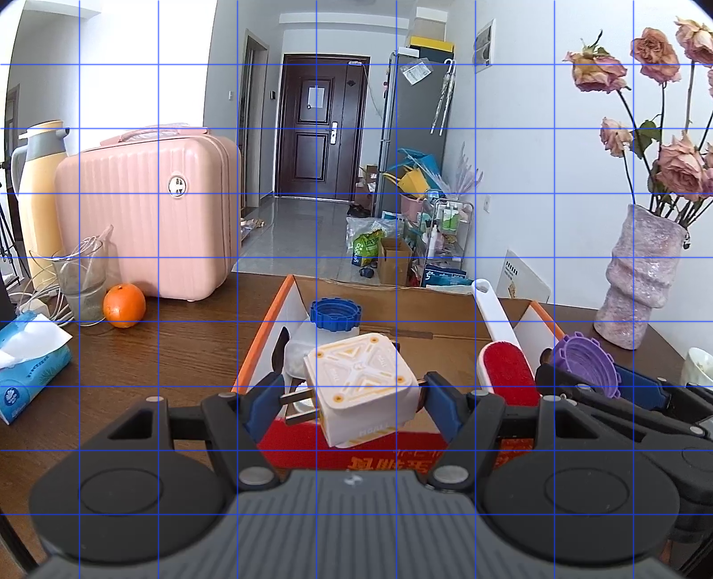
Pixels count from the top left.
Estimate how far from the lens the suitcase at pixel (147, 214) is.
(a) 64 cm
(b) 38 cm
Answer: b
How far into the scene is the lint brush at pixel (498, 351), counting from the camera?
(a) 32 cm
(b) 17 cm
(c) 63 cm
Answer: a
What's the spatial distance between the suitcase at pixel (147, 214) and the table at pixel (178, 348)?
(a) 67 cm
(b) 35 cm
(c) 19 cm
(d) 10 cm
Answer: c
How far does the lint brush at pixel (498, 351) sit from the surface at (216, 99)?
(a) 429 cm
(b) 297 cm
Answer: b
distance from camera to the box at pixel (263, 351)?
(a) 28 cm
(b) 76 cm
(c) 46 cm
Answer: a
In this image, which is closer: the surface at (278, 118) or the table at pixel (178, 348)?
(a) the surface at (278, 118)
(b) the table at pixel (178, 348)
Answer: b
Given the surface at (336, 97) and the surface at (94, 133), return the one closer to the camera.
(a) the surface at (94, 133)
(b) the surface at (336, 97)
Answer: a
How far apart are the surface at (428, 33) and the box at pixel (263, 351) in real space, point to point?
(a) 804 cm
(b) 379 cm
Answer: b
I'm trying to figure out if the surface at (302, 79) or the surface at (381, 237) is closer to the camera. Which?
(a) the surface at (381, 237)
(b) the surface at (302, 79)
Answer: a
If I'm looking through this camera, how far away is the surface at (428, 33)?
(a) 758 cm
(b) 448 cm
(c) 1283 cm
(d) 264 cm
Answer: d
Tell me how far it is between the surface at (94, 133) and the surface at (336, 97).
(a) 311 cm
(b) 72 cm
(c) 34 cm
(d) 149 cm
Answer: a
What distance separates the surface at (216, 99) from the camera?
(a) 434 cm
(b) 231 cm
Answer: b
